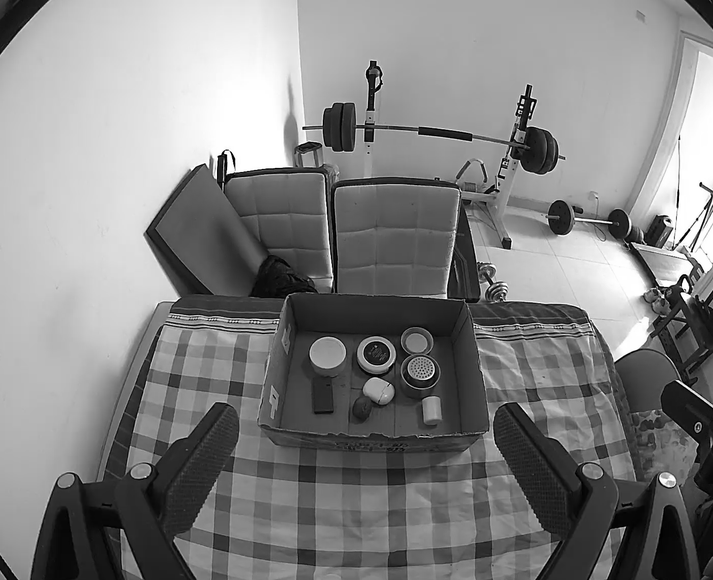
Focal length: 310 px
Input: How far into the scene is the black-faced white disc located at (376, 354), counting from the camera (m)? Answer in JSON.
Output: {"answer_m": 0.538}
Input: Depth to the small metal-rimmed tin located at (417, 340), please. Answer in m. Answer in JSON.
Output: {"answer_m": 0.554}
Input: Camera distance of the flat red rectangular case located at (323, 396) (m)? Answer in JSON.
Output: {"answer_m": 0.498}
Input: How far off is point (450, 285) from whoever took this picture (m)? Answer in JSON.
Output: {"answer_m": 1.501}
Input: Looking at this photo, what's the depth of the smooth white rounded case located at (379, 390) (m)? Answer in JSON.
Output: {"answer_m": 0.498}
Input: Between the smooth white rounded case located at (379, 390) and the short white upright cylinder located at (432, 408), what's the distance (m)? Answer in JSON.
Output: {"answer_m": 0.094}
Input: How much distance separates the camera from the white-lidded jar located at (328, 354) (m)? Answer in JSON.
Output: {"answer_m": 0.520}
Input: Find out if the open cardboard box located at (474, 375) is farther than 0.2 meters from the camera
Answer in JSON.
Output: {"answer": true}
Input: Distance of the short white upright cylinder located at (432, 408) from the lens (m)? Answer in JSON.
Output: {"answer_m": 0.462}
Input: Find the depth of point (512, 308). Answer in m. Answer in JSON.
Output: {"answer_m": 0.622}
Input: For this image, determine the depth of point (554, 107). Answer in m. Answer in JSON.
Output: {"answer_m": 1.572}
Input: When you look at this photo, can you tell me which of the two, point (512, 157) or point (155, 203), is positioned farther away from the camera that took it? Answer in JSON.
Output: {"answer": "point (512, 157)"}
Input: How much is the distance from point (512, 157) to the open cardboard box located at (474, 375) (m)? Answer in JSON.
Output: {"answer_m": 1.769}
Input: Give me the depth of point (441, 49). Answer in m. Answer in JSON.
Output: {"answer_m": 1.458}
